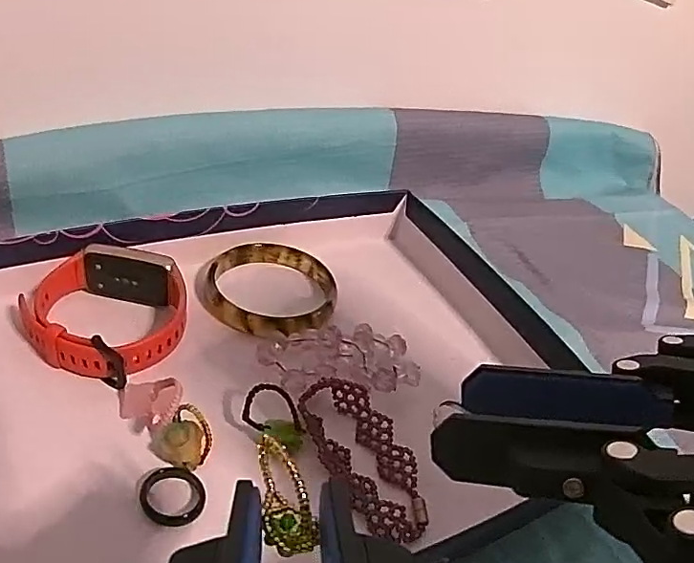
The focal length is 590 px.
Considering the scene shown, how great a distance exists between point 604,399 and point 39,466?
0.602 feet

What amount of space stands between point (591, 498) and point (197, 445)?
0.13m

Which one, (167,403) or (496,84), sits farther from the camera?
(496,84)

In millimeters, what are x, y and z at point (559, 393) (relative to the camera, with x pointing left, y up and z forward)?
(-59, -29, 153)

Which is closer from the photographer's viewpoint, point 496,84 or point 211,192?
point 211,192

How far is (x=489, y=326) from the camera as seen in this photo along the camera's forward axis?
28.5 centimetres

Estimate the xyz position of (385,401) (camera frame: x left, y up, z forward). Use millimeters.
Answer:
(-17, -50, 241)

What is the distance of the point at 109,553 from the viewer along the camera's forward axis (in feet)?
0.53

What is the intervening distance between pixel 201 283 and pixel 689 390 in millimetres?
211

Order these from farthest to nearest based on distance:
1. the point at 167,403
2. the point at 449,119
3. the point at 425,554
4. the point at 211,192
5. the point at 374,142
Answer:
the point at 449,119, the point at 374,142, the point at 211,192, the point at 167,403, the point at 425,554

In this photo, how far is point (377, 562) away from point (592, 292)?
0.30m

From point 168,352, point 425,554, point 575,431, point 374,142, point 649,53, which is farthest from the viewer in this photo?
point 649,53

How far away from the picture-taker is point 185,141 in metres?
0.33

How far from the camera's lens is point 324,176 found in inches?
15.30

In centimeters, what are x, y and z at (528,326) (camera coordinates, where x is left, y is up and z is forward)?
(-8.5, -2.0, 26.6)

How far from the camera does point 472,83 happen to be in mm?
440

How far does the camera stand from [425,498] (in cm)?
20.5

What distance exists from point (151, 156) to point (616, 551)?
30.8 cm

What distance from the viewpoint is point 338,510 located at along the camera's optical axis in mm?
104

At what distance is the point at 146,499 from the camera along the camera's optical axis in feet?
0.58

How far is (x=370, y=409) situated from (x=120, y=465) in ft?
0.33

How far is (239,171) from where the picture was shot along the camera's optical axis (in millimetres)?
353

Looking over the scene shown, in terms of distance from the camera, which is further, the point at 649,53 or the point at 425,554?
the point at 649,53
